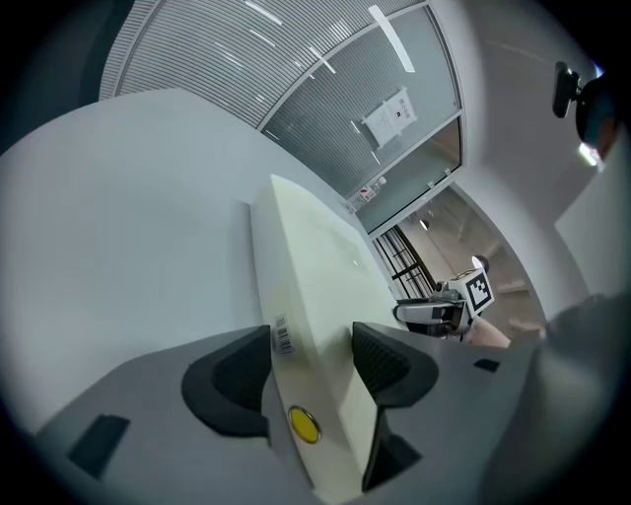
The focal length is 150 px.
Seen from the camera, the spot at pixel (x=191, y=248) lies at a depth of 4 inches.
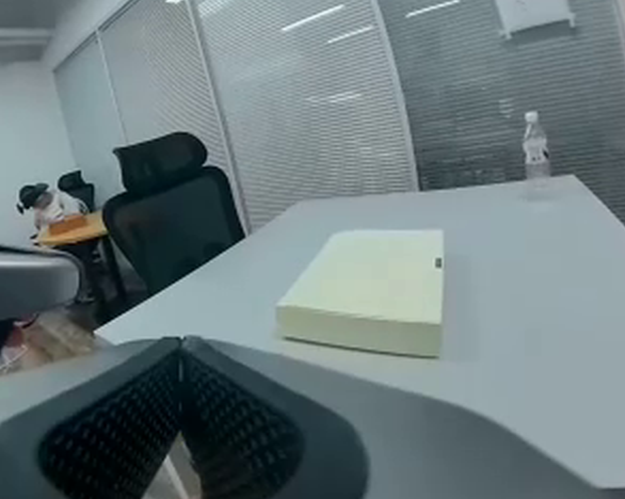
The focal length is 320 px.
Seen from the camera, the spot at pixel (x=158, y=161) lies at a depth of 35 inches.
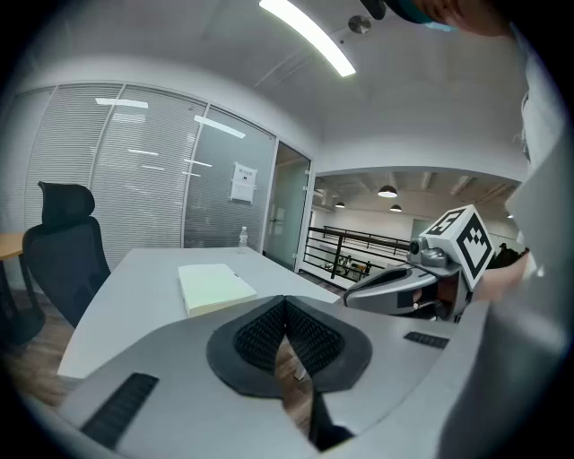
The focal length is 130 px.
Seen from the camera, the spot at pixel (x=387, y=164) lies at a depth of 68 inches.
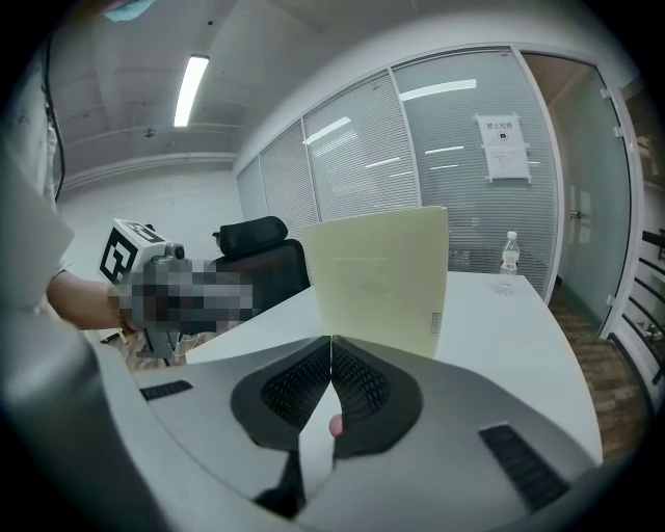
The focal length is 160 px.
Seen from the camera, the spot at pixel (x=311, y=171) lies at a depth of 63 inches.
